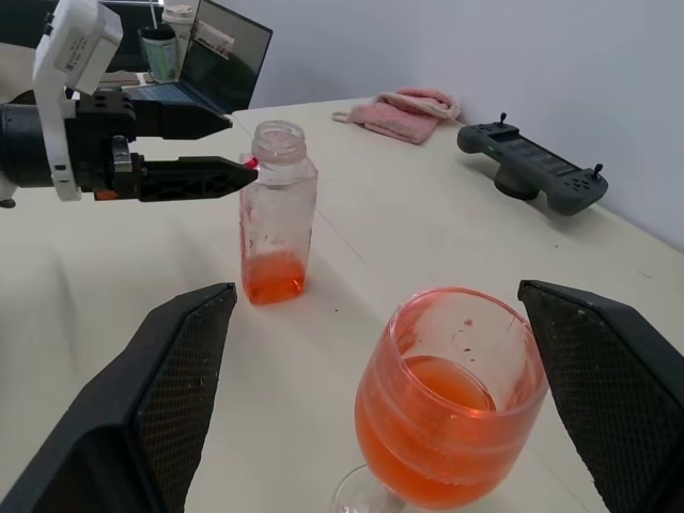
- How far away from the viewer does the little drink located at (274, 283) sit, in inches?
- 14.8 inches
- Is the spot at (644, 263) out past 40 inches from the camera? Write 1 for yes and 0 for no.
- 0
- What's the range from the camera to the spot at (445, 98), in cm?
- 76.1 centimetres
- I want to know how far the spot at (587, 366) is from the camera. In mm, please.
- 77 millimetres
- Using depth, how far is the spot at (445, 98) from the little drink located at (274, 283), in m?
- 0.555 metres
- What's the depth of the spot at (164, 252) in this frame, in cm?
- 41.4 centimetres
